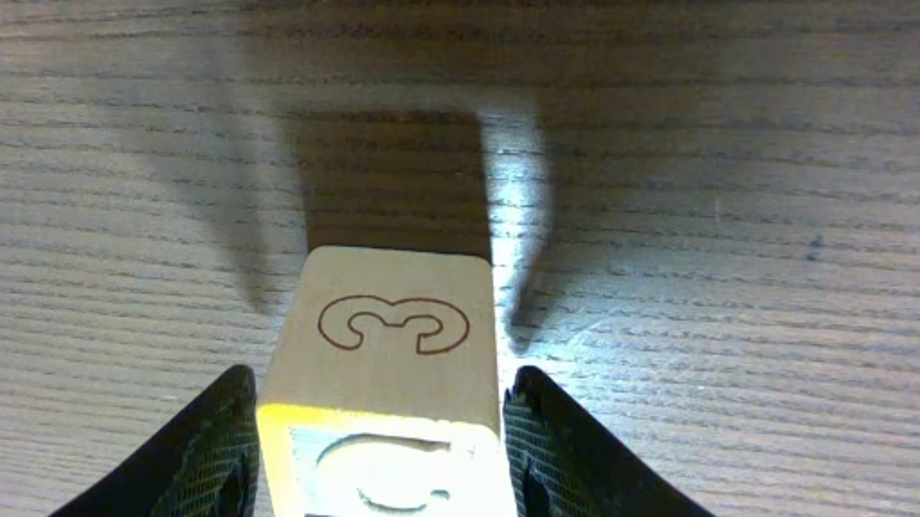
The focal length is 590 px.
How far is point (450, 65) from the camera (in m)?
0.075
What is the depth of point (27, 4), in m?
0.078
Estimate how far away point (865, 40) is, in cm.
6.7
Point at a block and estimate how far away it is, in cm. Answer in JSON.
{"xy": [378, 408], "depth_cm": 6.9}
